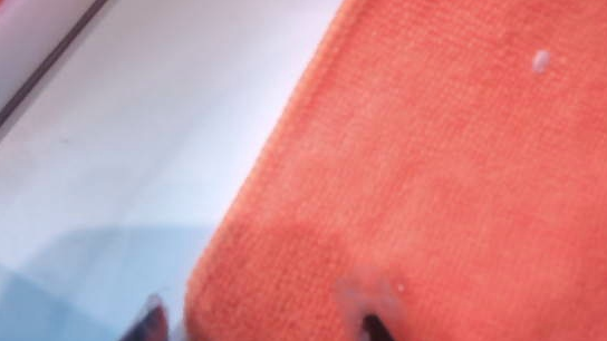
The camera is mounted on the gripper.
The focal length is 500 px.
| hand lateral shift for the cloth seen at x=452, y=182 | 0.042 m to the right |
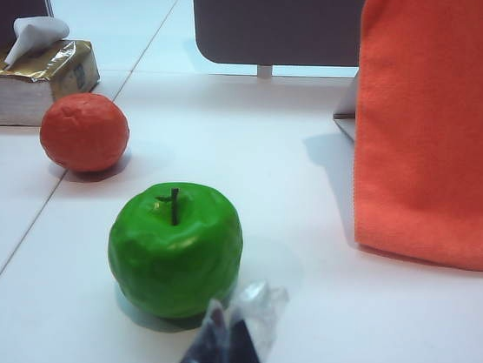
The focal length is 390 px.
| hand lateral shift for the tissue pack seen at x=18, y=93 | 0.257 m to the left |
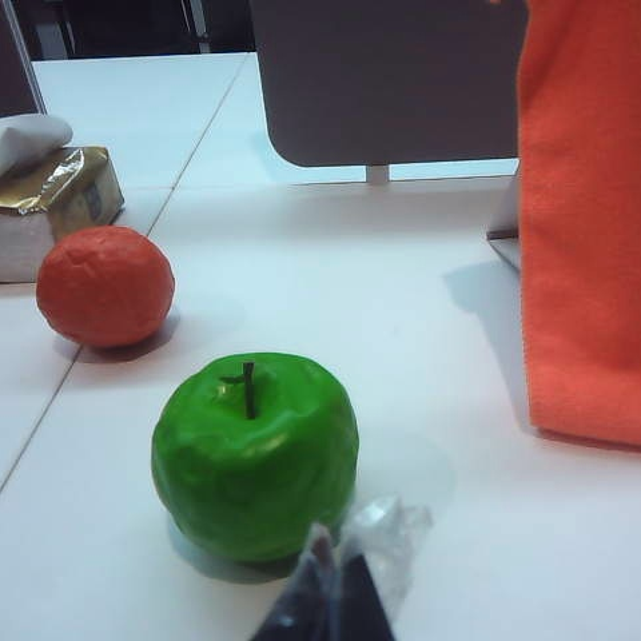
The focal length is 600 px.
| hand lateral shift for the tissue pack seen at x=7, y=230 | 0.262 m to the left |
